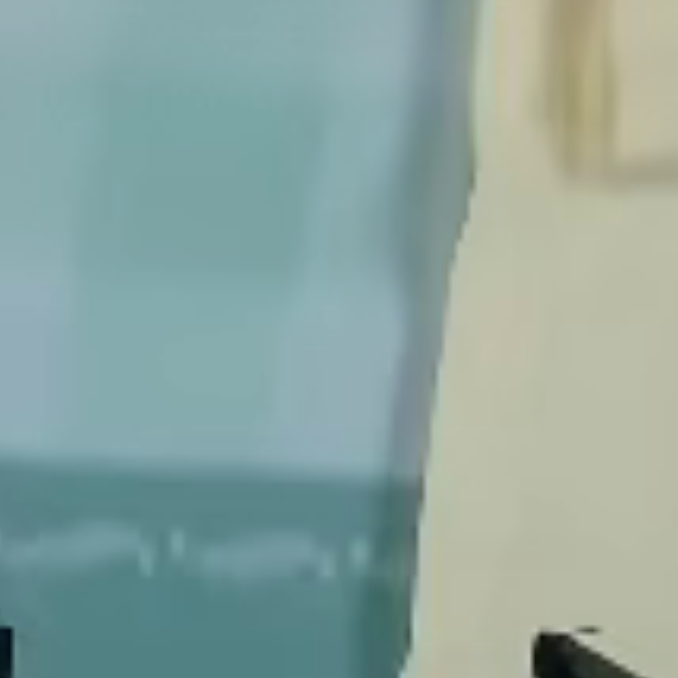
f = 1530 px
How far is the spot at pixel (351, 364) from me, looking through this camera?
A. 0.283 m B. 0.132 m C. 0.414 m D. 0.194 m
A.

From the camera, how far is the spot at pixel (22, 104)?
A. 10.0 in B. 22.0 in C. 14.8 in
A.

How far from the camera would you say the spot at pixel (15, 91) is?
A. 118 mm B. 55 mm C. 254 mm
C.

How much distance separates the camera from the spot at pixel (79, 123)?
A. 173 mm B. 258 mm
B.

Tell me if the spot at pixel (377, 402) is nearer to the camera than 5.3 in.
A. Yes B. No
B.

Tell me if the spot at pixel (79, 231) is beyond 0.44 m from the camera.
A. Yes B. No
B.

